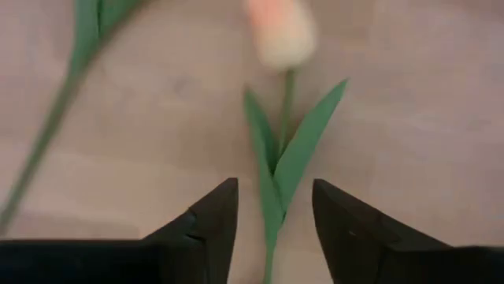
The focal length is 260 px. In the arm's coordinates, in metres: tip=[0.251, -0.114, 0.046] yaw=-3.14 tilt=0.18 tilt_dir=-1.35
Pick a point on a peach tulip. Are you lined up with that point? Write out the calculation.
Peach tulip: at (281, 33)
Going straight down, the gripper lands at: (273, 155)
Error right in the image: about 0.003 m
Error up in the image: about 0.076 m
Image right, in the arm's axes = (cos(yaw), sin(yaw)) = (cos(-3.14), sin(-3.14)) = (-1.000, -0.002)
Image up, in the arm's axes = (-sin(yaw), cos(yaw)) = (0.002, -1.000)
Move = error right * image right + error up * image up = 0.003 * (-1.000, -0.002) + 0.076 * (0.002, -1.000) = (-0.003, -0.076) m
Goal = tip + move = (0.251, -0.114) + (-0.003, -0.076) = (0.248, -0.190) m
Distance to move = sqrt((-0.003)^2 + (-0.076)^2) = 0.076 m
Lined up (within 0.02 m)? 0.076 >= 0.02, so no
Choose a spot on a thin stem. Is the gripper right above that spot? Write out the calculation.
Thin stem: at (287, 93)
Going straight down, the gripper lands at: (273, 155)
Error right in the image: about 0.008 m
Error up in the image: about 0.040 m
Image right, in the arm's axes = (cos(yaw), sin(yaw)) = (cos(-3.14), sin(-3.14)) = (-1.000, -0.002)
Image up, in the arm's axes = (-sin(yaw), cos(yaw)) = (0.002, -1.000)
Move = error right * image right + error up * image up = 0.008 * (-1.000, -0.002) + 0.040 * (0.002, -1.000) = (-0.008, -0.040) m
Goal = tip + move = (0.251, -0.114) + (-0.008, -0.040) = (0.243, -0.154) m
Distance to move = sqrt((-0.008)^2 + (-0.040)^2) = 0.041 m
Lined up (within 0.02 m)? 0.041 >= 0.02, so no
